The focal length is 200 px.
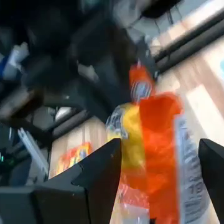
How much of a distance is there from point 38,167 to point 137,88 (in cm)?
58.6

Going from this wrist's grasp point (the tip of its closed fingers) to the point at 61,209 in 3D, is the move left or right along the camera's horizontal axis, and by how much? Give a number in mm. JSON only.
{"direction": "left", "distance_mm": 38}

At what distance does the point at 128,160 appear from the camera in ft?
0.362

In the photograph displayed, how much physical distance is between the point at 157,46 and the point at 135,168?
0.558 m

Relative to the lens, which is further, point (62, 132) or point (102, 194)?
point (62, 132)

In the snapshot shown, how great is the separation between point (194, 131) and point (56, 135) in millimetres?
455

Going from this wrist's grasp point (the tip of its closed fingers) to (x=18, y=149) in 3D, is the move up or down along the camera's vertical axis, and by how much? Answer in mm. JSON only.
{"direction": "down", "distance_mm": 115}

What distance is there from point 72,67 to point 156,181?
0.096m

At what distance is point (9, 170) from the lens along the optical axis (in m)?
0.795

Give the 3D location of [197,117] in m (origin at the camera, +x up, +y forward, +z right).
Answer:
(-0.012, 0.395, 0.177)

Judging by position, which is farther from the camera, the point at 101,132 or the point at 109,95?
the point at 101,132

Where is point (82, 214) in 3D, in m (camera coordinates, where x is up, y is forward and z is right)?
(-0.028, 0.057, -0.008)

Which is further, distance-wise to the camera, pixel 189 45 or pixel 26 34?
pixel 189 45

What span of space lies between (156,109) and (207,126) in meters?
0.318

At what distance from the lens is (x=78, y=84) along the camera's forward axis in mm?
149

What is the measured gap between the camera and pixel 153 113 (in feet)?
0.331

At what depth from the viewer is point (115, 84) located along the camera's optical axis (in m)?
0.138

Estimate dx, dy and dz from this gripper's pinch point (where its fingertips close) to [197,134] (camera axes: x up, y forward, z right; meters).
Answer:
(-0.025, 0.270, 0.142)

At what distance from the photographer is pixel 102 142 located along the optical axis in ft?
1.772

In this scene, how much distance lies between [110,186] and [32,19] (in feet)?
0.413

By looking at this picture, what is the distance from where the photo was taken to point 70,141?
638 millimetres

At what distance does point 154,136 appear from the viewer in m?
0.100

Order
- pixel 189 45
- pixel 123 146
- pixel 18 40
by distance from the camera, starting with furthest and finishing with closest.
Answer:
pixel 189 45 > pixel 18 40 > pixel 123 146

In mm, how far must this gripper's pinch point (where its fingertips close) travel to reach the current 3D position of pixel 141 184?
23

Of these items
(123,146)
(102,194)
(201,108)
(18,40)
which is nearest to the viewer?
(102,194)

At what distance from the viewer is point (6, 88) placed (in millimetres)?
177

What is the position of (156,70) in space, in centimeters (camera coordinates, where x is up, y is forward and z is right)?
(10.9, 51.8, 11.6)
